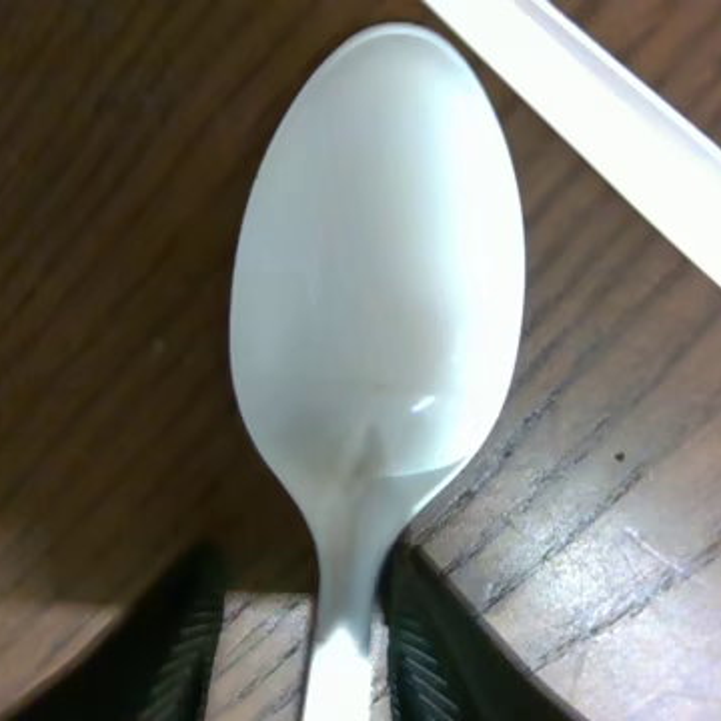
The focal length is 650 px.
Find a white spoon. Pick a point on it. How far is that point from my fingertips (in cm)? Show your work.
Where the fingertips would meet: at (299, 596), depth: about 9.5 cm
White spoon: at (379, 257), depth: about 8.0 cm
Forward = object depth - fingertip depth = 8.0 - 9.5 = -1.5 cm
Right of the fingertips: about 1.0 cm
Down from the fingertips: about -4.7 cm
Distance = sqrt(forward^2 + right^2 + down^2) = sqrt((-1.5)^2 + 1.0^2 + (-4.7)^2) = 5.0 cm
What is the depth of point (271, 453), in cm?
8.8
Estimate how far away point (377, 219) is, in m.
0.079
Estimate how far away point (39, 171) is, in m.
0.084
